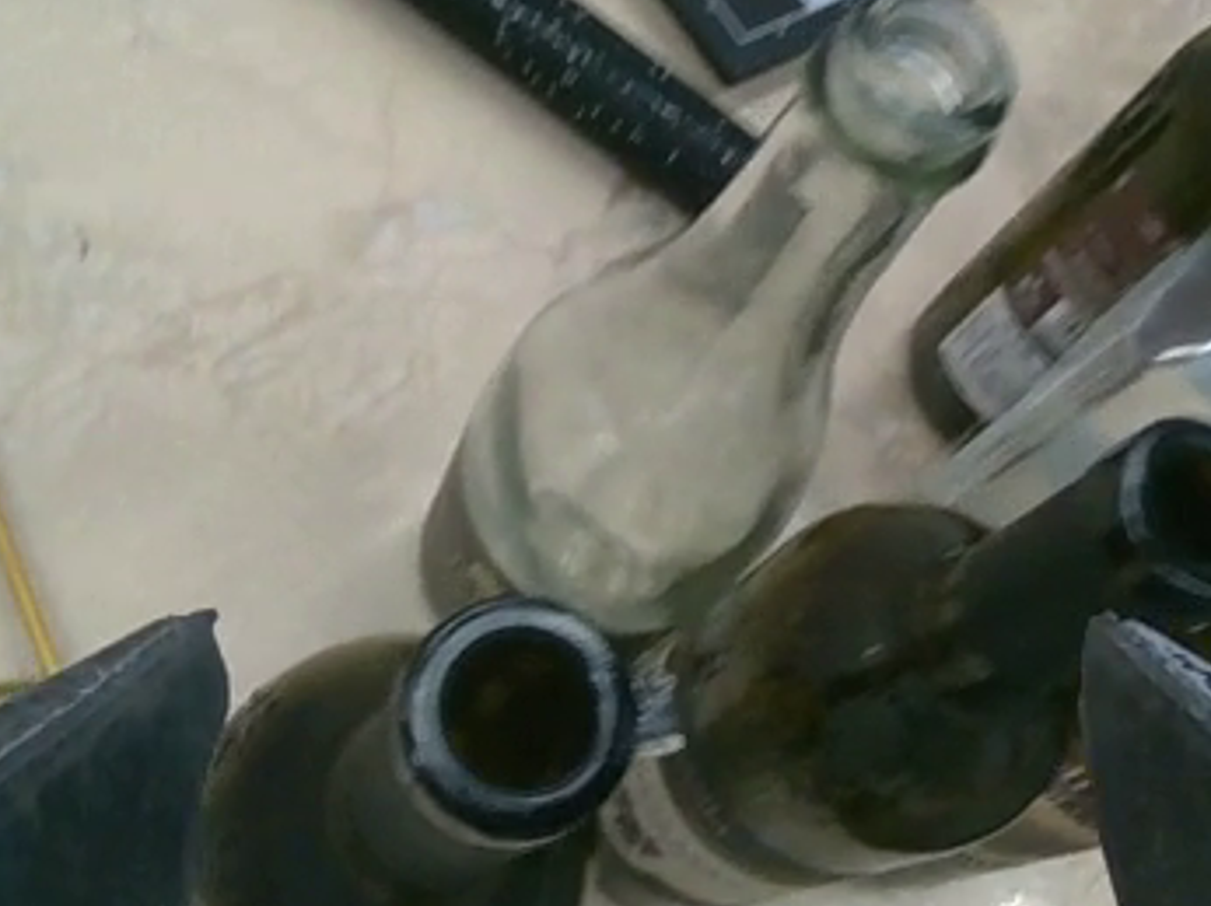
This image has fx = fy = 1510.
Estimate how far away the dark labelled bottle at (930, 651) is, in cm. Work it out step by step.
Real size ≈ 6.9 cm
Opposite edges: (890, 505), (983, 839)
Apparent size = sqrt((983 - 890)^2 + (839 - 505)^2) = 347 px
Distance = focal length * real size / apparent size = 1510 * 6.9 / 347 = 30.0 cm
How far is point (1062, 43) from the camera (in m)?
0.66
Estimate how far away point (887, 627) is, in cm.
29.0
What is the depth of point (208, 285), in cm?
49.1
